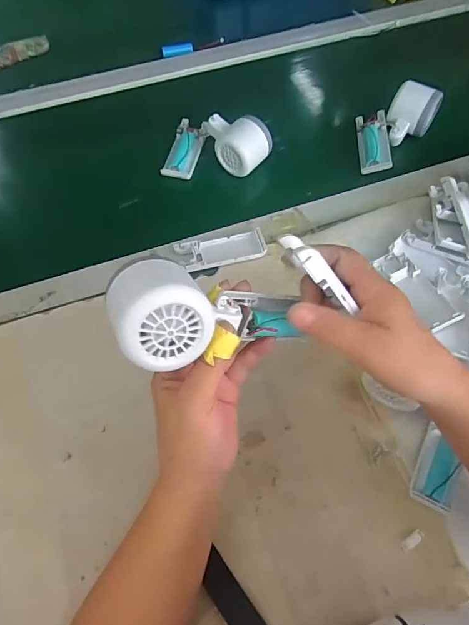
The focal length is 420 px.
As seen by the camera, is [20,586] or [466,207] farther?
[466,207]

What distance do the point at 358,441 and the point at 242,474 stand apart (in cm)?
11.8

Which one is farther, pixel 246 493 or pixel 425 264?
pixel 425 264

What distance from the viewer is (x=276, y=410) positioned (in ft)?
1.363

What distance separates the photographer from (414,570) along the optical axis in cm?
35.2

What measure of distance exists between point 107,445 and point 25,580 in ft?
0.421

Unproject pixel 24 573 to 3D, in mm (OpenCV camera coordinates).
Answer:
(-185, 230, 360)

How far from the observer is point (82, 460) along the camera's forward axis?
1.323 ft

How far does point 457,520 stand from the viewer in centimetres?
36.1

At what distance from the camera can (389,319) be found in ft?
0.852

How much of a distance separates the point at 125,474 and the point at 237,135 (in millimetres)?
413

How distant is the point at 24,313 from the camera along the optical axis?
47.1 cm

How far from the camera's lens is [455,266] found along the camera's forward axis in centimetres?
47.4

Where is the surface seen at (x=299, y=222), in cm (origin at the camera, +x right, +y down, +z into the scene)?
(8.2, -11.3, 52.8)

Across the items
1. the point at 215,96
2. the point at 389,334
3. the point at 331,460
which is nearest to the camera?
the point at 389,334

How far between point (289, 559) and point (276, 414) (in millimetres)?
128

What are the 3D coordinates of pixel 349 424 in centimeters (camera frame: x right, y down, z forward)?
(11.6, 11.2, 41.1)

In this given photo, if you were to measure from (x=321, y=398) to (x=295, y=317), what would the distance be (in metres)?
0.184

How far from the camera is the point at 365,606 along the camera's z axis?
341 mm

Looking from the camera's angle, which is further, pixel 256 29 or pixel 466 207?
pixel 256 29

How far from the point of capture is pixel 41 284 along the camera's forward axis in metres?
0.484

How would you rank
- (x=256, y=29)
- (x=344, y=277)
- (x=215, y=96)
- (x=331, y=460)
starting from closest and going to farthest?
(x=344, y=277) → (x=331, y=460) → (x=215, y=96) → (x=256, y=29)

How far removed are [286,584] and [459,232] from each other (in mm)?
397
